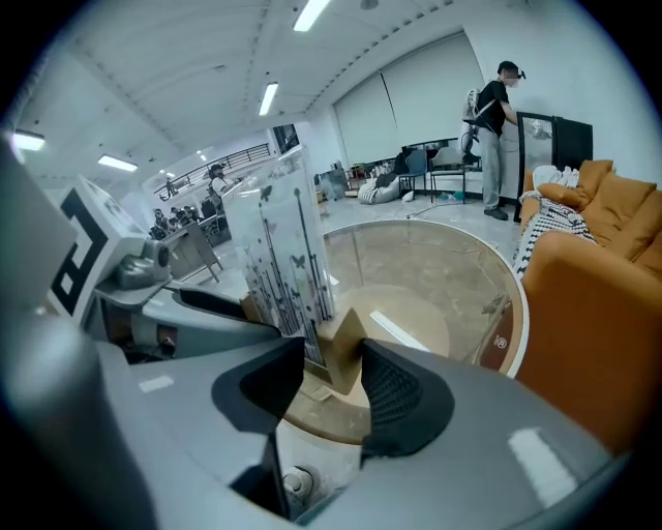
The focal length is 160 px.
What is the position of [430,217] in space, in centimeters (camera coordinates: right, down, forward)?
(105.1, -48.1, 148.6)

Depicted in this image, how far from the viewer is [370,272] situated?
62.9 centimetres

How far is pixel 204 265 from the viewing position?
158.8 centimetres

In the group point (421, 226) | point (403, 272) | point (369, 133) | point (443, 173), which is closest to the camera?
point (421, 226)

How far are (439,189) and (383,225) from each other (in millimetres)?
2346

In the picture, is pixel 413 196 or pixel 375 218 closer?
pixel 375 218

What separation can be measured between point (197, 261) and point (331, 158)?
4.046 m

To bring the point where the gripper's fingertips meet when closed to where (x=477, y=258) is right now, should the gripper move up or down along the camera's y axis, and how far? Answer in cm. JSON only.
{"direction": "up", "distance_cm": 6.3}

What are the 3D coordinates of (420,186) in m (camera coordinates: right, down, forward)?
(1.493, -1.297, 2.313)

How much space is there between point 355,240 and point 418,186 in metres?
2.542

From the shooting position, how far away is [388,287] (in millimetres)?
592

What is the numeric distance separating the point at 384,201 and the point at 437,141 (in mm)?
1330

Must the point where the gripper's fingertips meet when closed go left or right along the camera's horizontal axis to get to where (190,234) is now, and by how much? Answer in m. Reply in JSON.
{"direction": "left", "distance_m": 1.474}

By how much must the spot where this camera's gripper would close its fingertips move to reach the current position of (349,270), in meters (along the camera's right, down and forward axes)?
(0.072, -0.020, 0.530)

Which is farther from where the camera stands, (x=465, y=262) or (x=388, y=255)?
(x=388, y=255)

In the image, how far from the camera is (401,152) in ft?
7.893

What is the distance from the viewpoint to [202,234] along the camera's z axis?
5.087 ft

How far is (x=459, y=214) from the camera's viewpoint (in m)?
1.377

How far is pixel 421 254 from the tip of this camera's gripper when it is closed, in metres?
0.469

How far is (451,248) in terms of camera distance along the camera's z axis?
36.7cm

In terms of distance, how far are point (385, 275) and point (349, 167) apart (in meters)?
4.095

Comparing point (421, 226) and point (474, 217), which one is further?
point (474, 217)

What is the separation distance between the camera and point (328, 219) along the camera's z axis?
2437 millimetres

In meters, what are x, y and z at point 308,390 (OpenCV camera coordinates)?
(-0.092, 0.481, 0.484)

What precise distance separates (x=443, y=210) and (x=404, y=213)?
46.4 cm

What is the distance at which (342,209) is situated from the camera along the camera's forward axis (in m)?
2.791

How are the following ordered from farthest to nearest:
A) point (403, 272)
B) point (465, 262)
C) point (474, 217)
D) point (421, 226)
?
point (474, 217)
point (403, 272)
point (421, 226)
point (465, 262)
